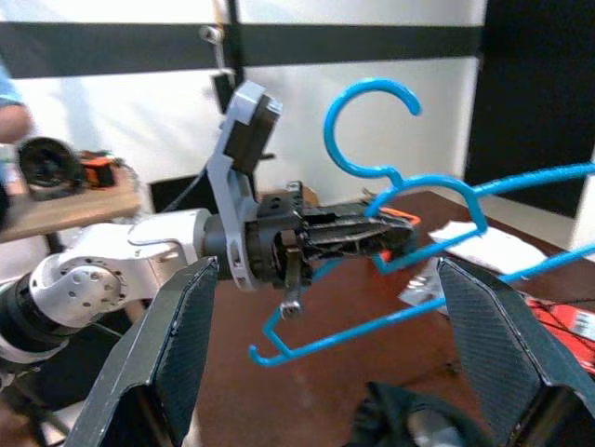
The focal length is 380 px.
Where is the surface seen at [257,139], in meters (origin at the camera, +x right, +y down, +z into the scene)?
(-0.023, -0.045, 0.212)

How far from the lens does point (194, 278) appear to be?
0.093 meters

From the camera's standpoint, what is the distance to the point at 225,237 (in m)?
0.238

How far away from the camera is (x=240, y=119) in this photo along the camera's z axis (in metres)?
0.202

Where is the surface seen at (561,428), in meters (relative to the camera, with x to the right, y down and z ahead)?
(0.047, 0.037, 0.067)

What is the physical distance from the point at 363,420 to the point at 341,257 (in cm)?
20.9

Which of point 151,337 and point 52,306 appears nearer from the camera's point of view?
point 151,337

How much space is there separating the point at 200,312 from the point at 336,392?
0.342 m

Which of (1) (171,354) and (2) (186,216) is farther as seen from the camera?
(2) (186,216)

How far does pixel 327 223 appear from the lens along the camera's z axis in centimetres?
23.8

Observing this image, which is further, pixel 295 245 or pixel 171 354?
pixel 295 245

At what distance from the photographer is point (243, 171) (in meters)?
0.224

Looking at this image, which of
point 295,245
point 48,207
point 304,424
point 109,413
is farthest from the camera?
point 48,207

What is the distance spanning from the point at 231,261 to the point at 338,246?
2.64 inches

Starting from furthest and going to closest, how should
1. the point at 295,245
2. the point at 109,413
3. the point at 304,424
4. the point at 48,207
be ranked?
1. the point at 48,207
2. the point at 304,424
3. the point at 295,245
4. the point at 109,413

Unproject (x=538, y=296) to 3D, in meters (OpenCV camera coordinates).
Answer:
(0.348, 0.112, 0.542)

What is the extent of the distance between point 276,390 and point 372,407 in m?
0.101

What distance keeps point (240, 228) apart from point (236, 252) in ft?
0.052

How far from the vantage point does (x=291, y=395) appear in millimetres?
392

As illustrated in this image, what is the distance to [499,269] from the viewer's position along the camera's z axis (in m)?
0.599

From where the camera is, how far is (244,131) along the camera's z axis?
206mm

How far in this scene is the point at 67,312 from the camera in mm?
263
